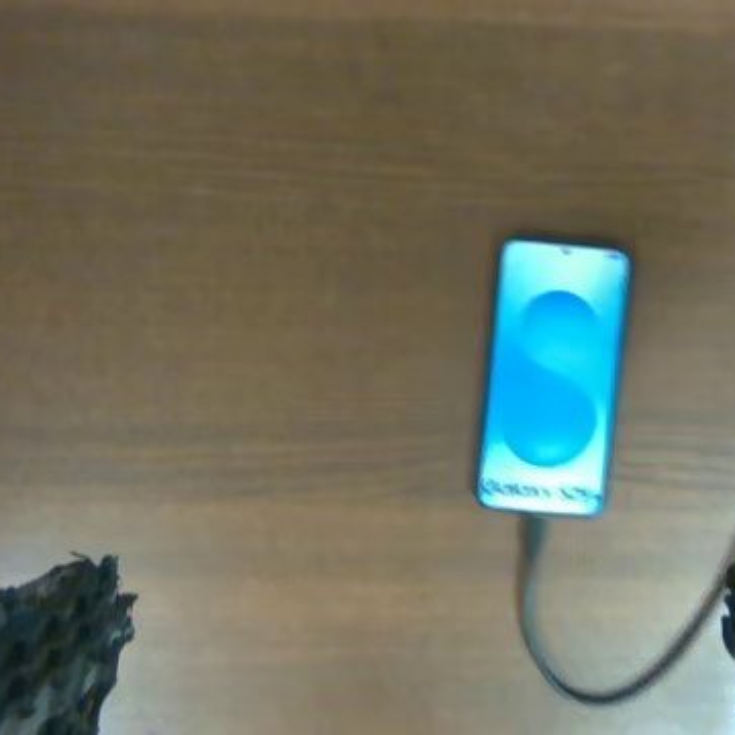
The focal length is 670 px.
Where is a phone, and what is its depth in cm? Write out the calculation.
Location: (564, 278)
Opposite edges: (540, 513), (567, 243)
Apparent size = √((567 - 540)² + (513 - 243)²) = 271 px
True size ≈ 15.9 cm
Depth = focal length × true size / apparent size = 670 × 15.9 / 271 = 39.3 cm
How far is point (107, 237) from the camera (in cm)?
37.5
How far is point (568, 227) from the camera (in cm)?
38.8
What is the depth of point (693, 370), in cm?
39.8
